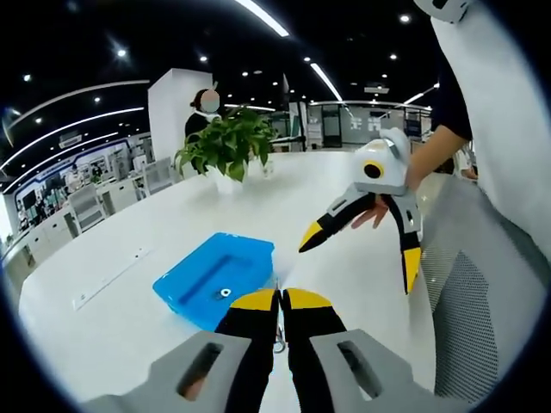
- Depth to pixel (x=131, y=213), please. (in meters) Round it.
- Maybe 0.63 meters.
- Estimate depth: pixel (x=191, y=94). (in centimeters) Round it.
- About 266 centimeters from the camera.
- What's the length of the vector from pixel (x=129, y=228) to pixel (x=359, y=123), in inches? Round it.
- Around 240 inches, point to point.
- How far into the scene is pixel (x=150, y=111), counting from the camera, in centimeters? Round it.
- 267 centimeters from the camera.
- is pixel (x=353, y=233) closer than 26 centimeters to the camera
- No
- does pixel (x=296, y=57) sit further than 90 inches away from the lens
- Yes
